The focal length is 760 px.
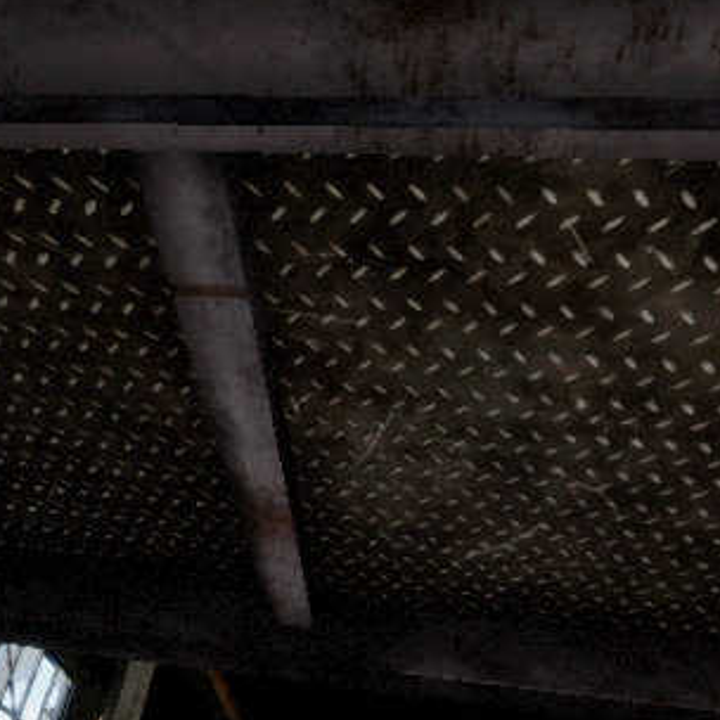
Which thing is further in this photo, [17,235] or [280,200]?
[17,235]

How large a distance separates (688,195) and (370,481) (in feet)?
3.26

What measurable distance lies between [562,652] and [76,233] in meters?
1.82

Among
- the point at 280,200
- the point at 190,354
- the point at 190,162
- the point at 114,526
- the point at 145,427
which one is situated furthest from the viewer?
the point at 114,526

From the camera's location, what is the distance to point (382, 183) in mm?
1153

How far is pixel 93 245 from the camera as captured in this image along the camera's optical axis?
1.31m

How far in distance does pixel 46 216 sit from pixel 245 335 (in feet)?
1.32

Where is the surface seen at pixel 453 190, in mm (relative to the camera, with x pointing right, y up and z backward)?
(139, 262, -1151)

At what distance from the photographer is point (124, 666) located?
12092 millimetres

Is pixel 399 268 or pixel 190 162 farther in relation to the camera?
pixel 399 268

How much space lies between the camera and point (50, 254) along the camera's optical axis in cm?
134

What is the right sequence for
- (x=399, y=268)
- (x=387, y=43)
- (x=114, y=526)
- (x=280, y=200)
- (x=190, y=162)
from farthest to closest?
(x=114, y=526) → (x=399, y=268) → (x=280, y=200) → (x=190, y=162) → (x=387, y=43)

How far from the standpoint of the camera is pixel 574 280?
1272 millimetres

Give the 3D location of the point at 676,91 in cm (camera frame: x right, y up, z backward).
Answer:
(36, 31, -88)

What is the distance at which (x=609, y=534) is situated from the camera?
1895 mm

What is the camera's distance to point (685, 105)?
881 millimetres

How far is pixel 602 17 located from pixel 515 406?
2.82ft

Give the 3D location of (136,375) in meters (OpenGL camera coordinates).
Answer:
(-0.48, -0.03, -1.60)

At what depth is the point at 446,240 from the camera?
1.23 metres

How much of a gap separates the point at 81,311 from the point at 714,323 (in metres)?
1.15

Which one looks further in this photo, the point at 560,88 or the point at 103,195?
the point at 103,195

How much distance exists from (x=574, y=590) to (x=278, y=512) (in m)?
0.88

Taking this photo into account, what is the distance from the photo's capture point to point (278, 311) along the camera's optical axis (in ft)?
4.59
